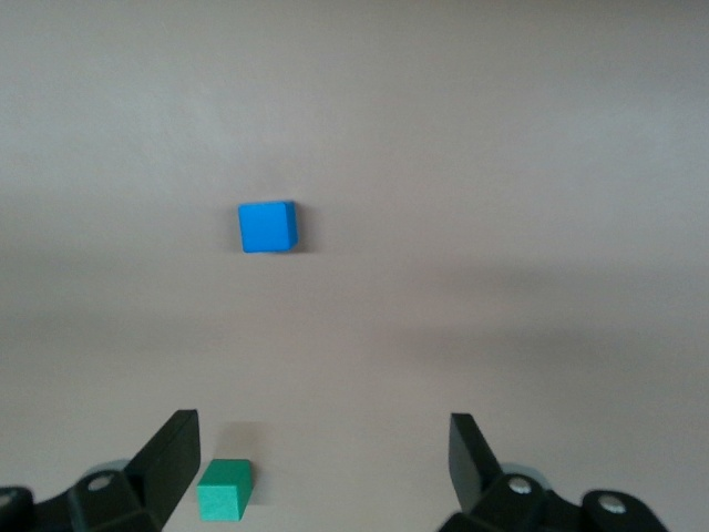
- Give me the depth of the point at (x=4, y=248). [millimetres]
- 508 millimetres
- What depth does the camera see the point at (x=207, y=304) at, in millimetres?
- 511 millimetres
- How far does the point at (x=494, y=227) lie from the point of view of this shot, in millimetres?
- 480 millimetres
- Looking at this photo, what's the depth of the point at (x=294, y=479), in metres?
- 0.551 metres
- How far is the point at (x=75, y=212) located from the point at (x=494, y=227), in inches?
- 19.0 inches
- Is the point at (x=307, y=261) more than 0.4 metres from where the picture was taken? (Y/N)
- Y
